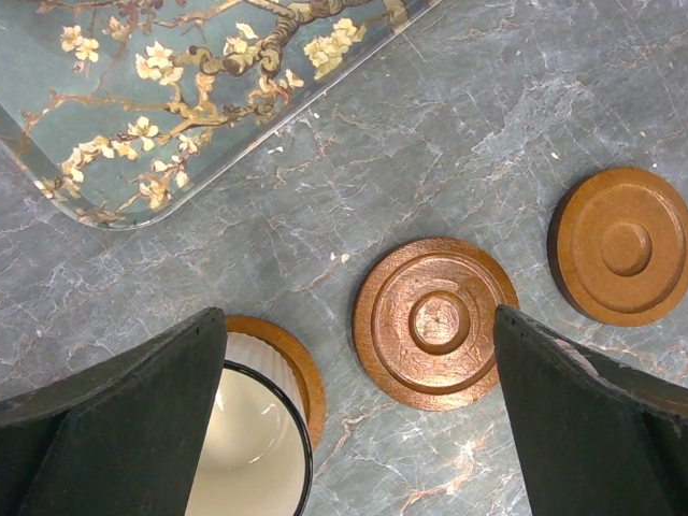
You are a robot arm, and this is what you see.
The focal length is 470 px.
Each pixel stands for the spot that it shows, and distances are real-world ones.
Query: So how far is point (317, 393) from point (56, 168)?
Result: 19.9 centimeters
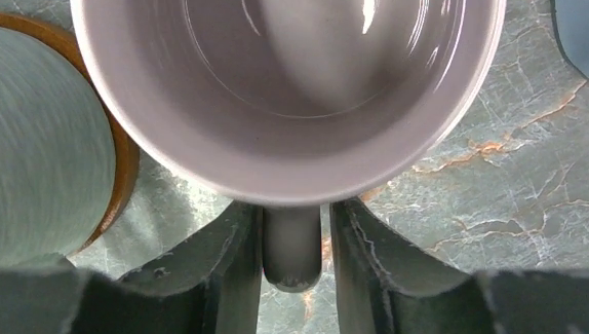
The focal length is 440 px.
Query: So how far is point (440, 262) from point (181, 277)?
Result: 4.6 centimeters
